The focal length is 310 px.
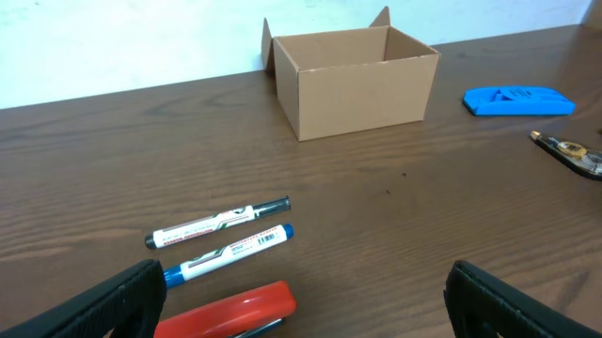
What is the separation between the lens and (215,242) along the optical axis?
0.942 ft

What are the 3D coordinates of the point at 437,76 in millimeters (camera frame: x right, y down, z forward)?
(253, -175, 570)

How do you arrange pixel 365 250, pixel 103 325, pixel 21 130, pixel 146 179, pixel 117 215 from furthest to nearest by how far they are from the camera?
pixel 21 130 → pixel 146 179 → pixel 117 215 → pixel 365 250 → pixel 103 325

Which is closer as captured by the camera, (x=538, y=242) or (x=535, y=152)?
(x=538, y=242)

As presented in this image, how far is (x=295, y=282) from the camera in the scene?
10.11 inches

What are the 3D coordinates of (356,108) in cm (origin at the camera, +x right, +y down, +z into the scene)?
(7.0, -8.0, 39.9)

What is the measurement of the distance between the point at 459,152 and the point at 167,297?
1.195 feet

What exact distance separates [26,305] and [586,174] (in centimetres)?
56.9

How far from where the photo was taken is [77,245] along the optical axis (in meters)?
0.287

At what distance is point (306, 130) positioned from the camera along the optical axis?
15.83 inches

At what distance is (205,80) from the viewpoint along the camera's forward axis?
0.568 meters

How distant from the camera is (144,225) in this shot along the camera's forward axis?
0.305m

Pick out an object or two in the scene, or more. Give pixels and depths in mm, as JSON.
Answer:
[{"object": "container", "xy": [357, 80], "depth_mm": 370}, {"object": "black-capped marker", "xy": [218, 222], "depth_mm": 293}, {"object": "blue-capped marker", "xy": [229, 253], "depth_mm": 265}]

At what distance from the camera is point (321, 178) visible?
35.5 cm

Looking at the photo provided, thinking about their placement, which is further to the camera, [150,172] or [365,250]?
[150,172]

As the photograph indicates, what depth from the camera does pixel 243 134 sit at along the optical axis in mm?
428

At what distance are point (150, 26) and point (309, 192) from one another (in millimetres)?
395

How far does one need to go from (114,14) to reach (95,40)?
5.4cm
